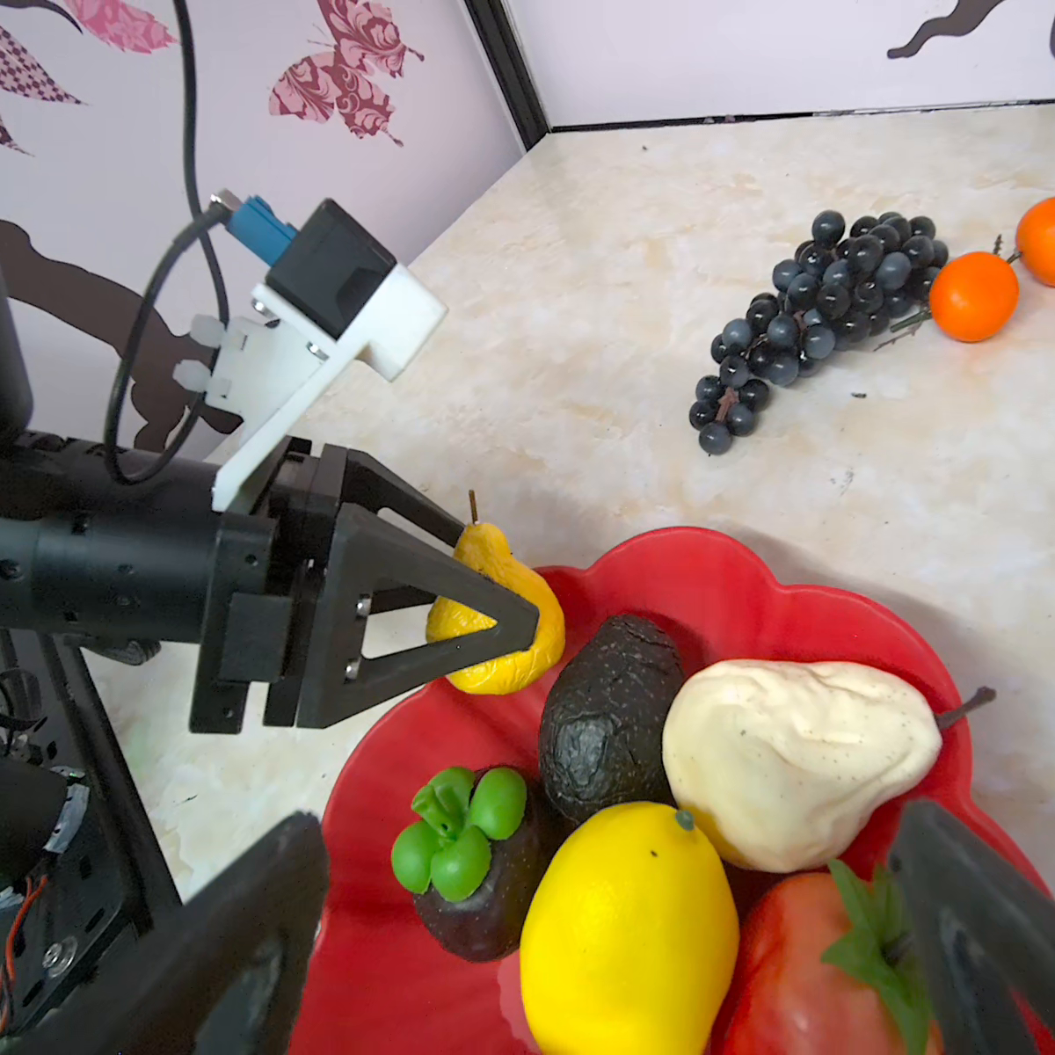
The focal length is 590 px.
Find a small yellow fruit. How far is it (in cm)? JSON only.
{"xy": [629, 932], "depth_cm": 16.7}
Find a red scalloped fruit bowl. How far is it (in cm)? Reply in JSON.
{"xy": [396, 994], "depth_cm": 22.3}
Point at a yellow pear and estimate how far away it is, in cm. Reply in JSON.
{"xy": [512, 672], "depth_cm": 23.4}
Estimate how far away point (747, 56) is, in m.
0.577
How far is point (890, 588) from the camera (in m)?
0.270
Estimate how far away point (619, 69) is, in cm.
67.1
